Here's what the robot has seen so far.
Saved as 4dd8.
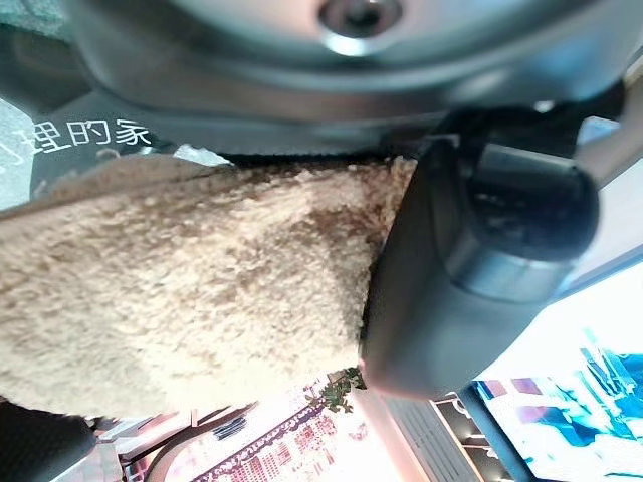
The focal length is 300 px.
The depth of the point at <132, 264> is 7.0 centimeters.
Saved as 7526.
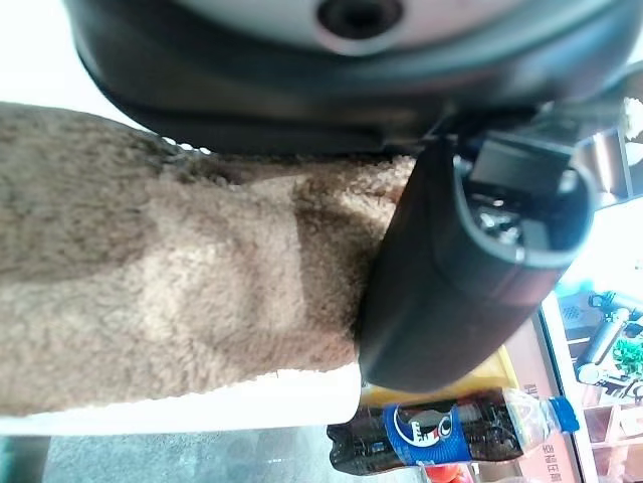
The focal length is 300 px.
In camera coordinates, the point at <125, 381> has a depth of 9.7 centimeters.
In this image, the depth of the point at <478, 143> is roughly 6.0 centimeters.
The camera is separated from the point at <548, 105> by 6.2 centimeters.
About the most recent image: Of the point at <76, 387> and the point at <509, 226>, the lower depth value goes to the point at <509, 226>.
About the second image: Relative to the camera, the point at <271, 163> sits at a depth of 8.9 centimeters.
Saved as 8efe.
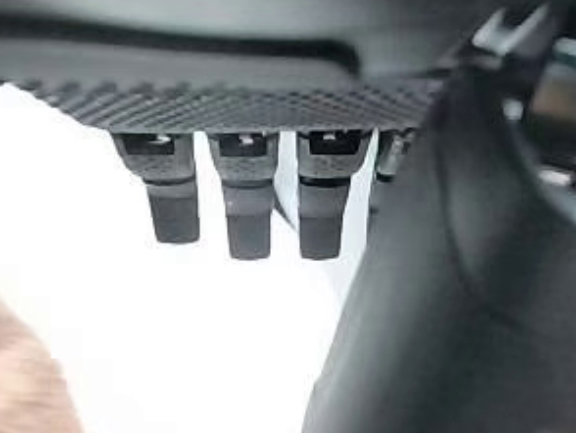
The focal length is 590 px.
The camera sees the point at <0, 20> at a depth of 5.9 centimeters.
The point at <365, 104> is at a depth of 8.2 centimeters.
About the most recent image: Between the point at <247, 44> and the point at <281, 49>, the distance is 0.4 centimeters.
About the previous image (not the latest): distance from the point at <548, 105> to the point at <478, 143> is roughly 1.8 centimeters
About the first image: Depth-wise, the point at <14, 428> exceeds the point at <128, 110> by 3.3 centimeters.
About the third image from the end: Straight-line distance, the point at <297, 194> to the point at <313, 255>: 1.5 centimeters.
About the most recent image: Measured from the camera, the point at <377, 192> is 13.1 centimeters away.
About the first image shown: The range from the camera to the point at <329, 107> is 5.6 centimeters.
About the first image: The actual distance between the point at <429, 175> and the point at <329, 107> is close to 2.2 centimeters.
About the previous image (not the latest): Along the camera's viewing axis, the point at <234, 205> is 9.8 centimeters out.
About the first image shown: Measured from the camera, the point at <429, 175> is 5.6 centimeters away.
